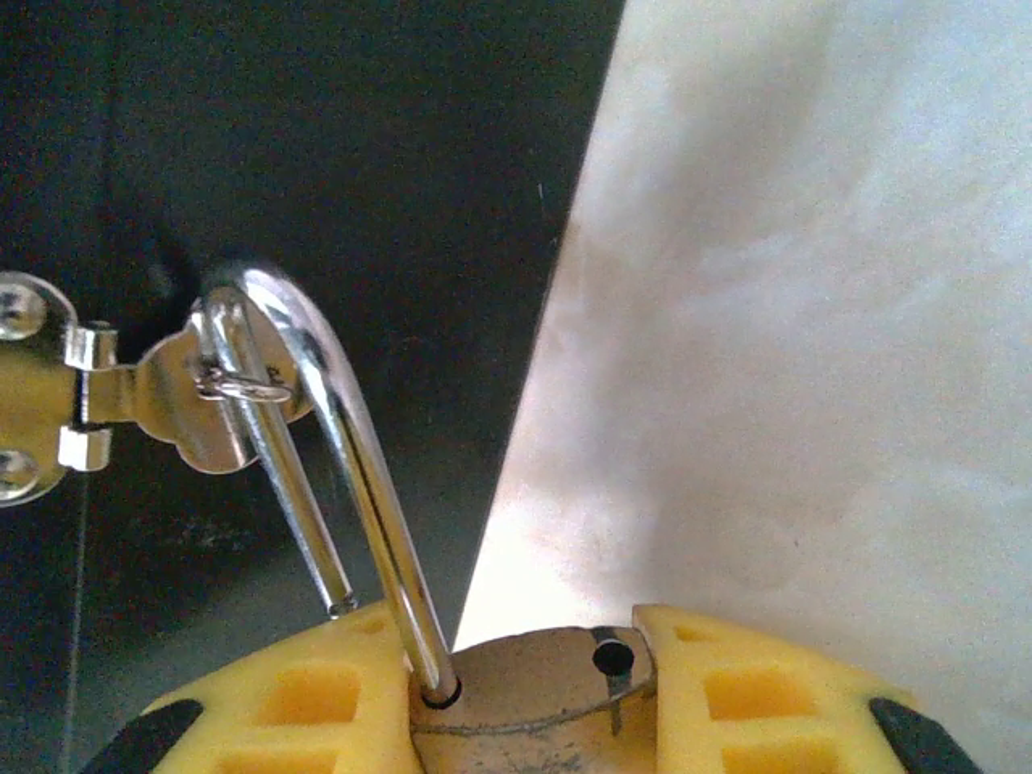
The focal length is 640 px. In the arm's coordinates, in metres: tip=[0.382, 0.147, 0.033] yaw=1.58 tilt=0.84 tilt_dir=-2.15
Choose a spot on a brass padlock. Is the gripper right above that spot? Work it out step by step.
Brass padlock: pixel (520, 686)
Where the gripper would land: (606, 595)
Gap right in the image ≈ 0.014 m (as if seen from straight overhead; perspective puts the point's pixel left of the landing spot)
Gap up in the image ≈ 0.002 m
Image right, in the arm's axes = (cos(yaw), sin(yaw)) = (cos(1.58), sin(1.58)) = (-0.009, 1.000)
Image up, in the arm's axes = (-sin(yaw), cos(yaw)) = (-1.000, -0.009)
Move = gap right × image right + gap up × image up = 0.014 × (-0.009, 1.000) + 0.002 × (-1.000, -0.009) = (-0.002, 0.014) m
Goal = tip + move = (0.382, 0.147) + (-0.002, 0.014) = (0.380, 0.161) m
Distance to move = √((-0.002)² + 0.014²) = 0.014 m
Lined up (within 0.02 m)? 0.014 < 0.02, so yes
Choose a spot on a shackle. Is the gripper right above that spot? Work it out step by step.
Shackle: pixel (347, 428)
Where the gripper would land: (606, 595)
Gap right in the image ≈ 0.007 m (as if seen from straight overhead; perspective puts the point's pixel left of the landing spot)
Gap up in the image ≈ 0.033 m
Image right, in the arm's axes = (cos(yaw), sin(yaw)) = (cos(1.58), sin(1.58)) = (-0.009, 1.000)
Image up, in the arm's axes = (-sin(yaw), cos(yaw)) = (-1.000, -0.009)
Move = gap right × image right + gap up × image up = 0.007 × (-0.009, 1.000) + 0.033 × (-1.000, -0.009) = (-0.033, 0.007) m
Goal = tip + move = (0.382, 0.147) + (-0.033, 0.007) = (0.349, 0.154) m
Distance to move = √((-0.033)² + 0.007²) = 0.034 m
Lined up (within 0.02 m)? 0.034 ≥ 0.02, so no
